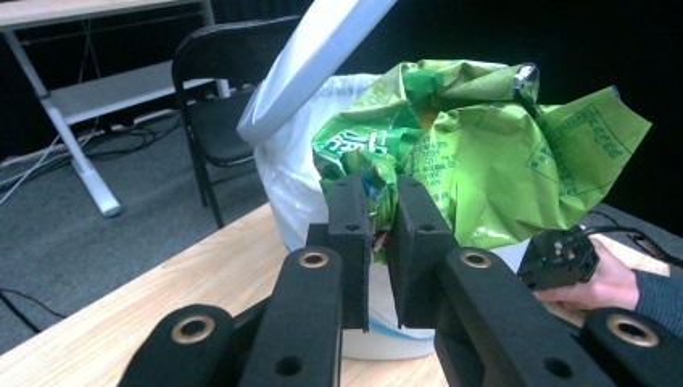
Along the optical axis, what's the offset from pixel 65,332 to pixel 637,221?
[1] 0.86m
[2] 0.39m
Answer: 1
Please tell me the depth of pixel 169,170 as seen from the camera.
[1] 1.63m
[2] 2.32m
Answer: 1
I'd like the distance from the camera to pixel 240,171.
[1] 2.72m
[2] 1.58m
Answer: 2
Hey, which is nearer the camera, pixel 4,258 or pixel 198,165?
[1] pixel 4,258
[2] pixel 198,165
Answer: 2
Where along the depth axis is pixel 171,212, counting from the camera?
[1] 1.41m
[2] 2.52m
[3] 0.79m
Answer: 1
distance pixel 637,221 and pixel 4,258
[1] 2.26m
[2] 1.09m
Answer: 1
